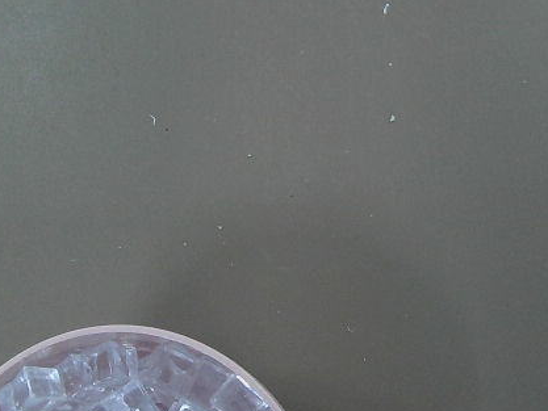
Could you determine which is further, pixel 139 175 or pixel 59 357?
pixel 139 175

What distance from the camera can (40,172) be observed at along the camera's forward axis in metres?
0.415

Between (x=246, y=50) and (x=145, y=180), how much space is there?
0.107 metres

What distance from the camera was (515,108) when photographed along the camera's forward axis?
36.6cm

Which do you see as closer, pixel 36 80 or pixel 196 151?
pixel 196 151

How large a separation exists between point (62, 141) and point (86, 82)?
4.3cm

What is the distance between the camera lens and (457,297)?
355 mm

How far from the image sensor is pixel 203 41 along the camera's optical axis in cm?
40.9

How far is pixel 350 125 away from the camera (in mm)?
383

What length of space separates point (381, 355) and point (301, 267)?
71 millimetres

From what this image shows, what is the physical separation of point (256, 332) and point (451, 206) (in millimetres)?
141

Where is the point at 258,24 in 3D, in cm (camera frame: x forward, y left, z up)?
(40.4, 1.0, 11.8)

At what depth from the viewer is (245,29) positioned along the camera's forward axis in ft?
1.328

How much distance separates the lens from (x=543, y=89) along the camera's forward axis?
0.365m

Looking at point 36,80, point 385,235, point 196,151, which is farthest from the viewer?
point 36,80

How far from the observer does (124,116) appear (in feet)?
1.346

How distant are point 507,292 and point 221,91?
0.217m

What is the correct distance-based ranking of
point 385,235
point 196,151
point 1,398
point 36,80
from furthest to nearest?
point 36,80, point 196,151, point 385,235, point 1,398

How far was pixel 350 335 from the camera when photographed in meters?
0.363

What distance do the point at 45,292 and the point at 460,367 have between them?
265 mm

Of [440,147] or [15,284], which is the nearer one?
[440,147]

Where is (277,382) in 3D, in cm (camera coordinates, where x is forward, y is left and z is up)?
(36.6, -0.2, -10.7)

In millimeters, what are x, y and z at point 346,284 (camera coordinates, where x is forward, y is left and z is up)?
(368, -44, -48)
